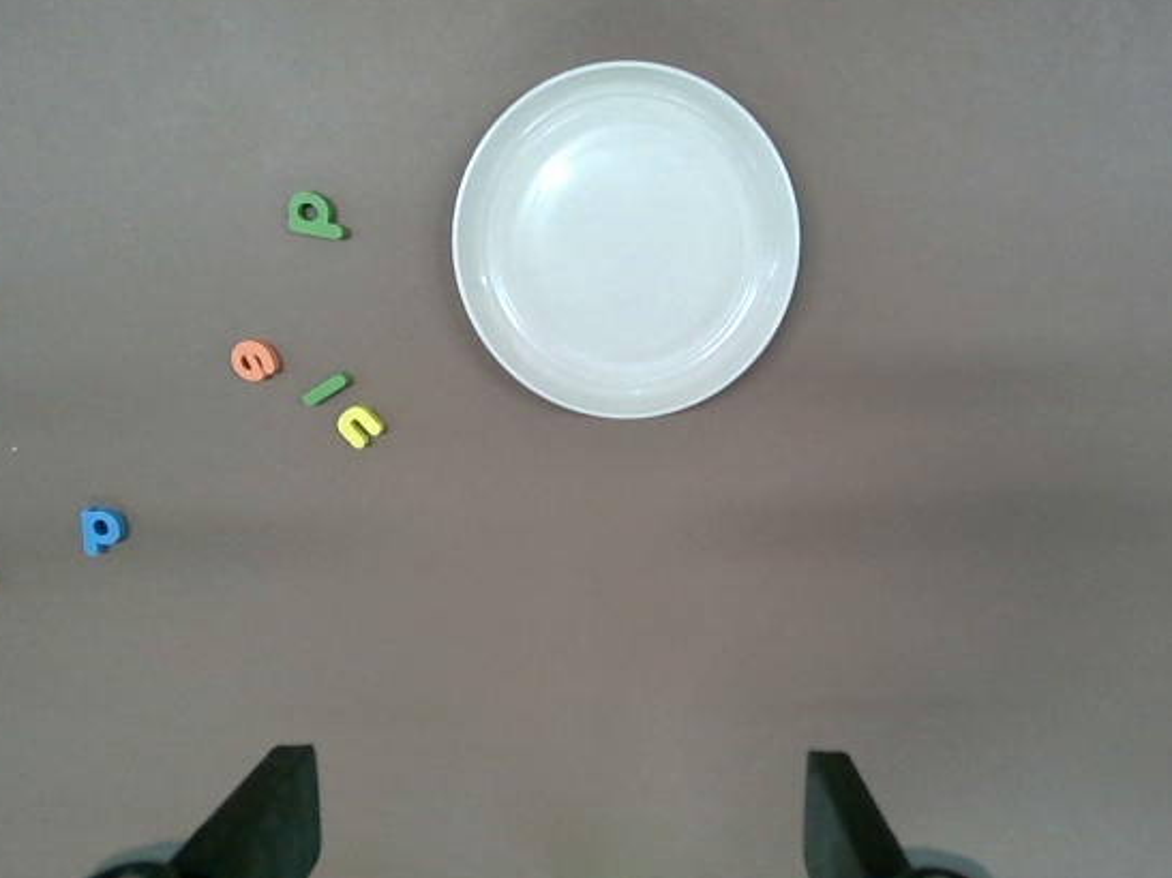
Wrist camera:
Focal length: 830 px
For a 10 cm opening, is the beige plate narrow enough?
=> no
